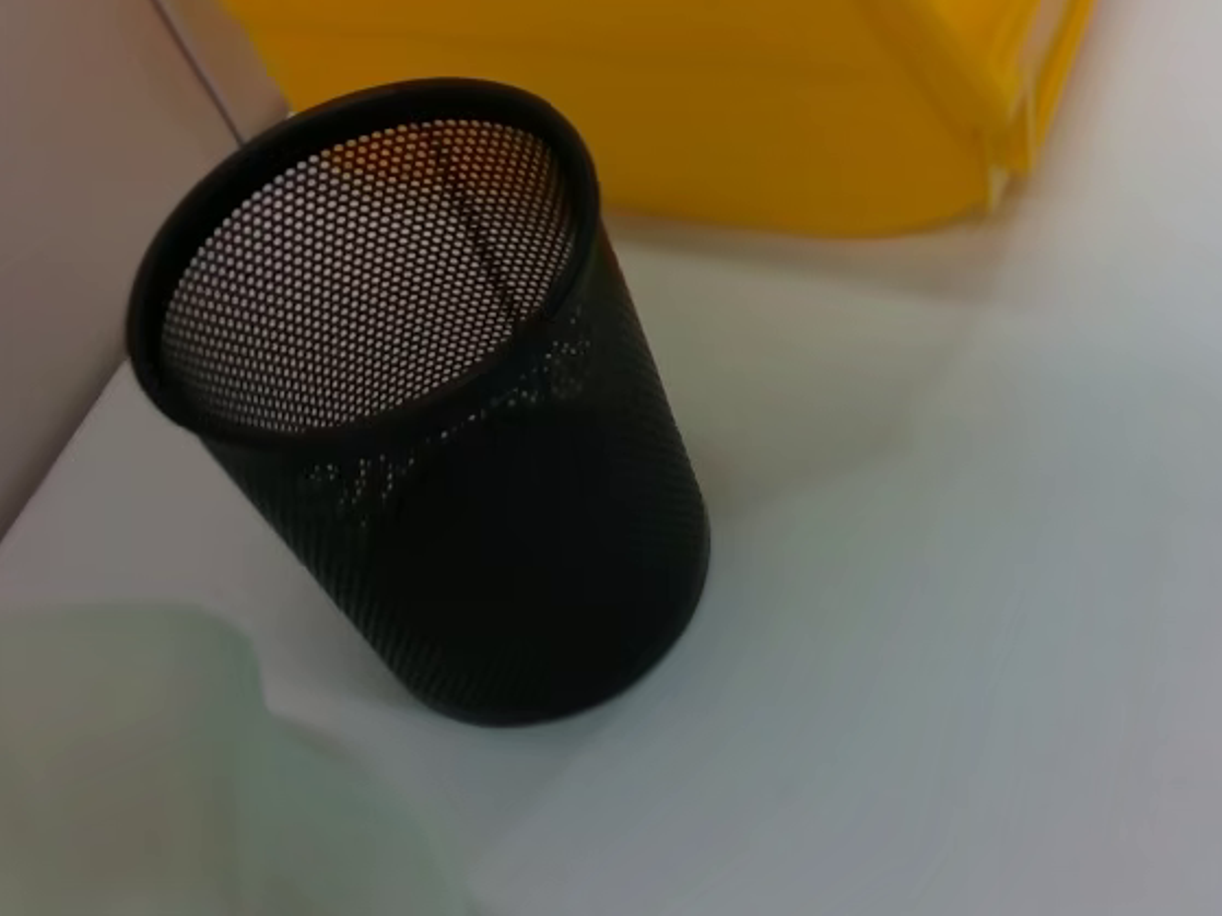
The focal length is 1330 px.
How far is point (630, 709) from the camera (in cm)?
27.0
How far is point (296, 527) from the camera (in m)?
0.222
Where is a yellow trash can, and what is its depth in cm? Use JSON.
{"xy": [645, 66], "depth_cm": 30.3}
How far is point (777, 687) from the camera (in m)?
0.265
